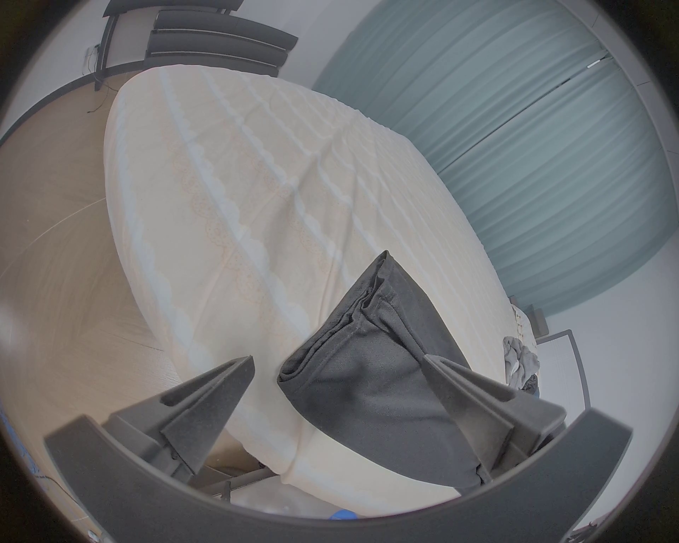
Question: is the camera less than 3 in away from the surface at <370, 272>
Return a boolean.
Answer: false

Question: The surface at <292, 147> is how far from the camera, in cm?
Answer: 22.3

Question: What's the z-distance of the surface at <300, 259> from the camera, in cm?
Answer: 16.4

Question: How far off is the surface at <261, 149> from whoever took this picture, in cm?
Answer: 18.8

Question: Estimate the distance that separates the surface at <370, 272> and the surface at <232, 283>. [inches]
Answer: 5.2

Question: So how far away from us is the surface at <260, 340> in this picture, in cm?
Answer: 11.8

